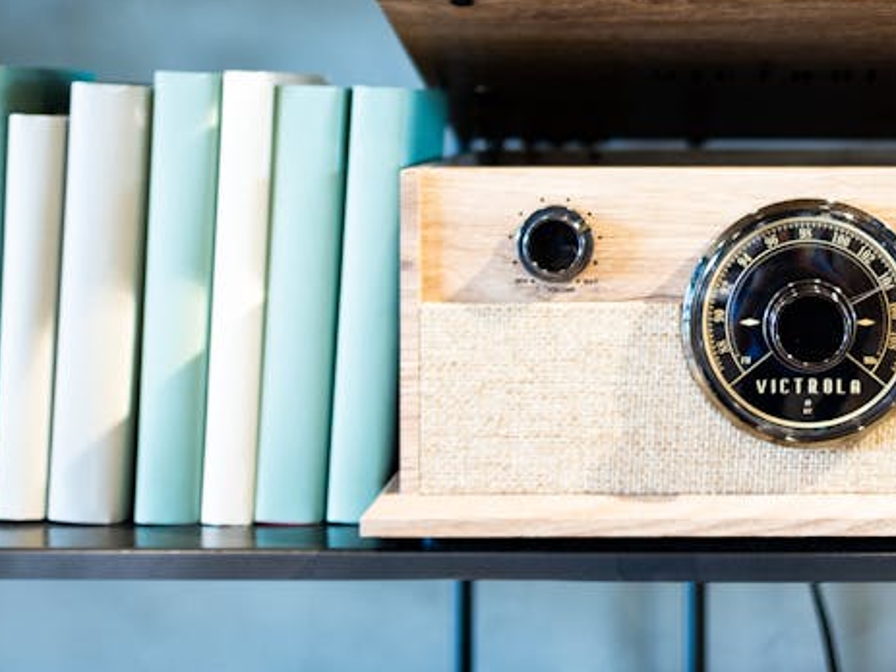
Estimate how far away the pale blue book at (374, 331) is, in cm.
75.0
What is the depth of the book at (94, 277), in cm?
75.3
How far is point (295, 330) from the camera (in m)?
0.751
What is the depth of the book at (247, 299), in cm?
75.1
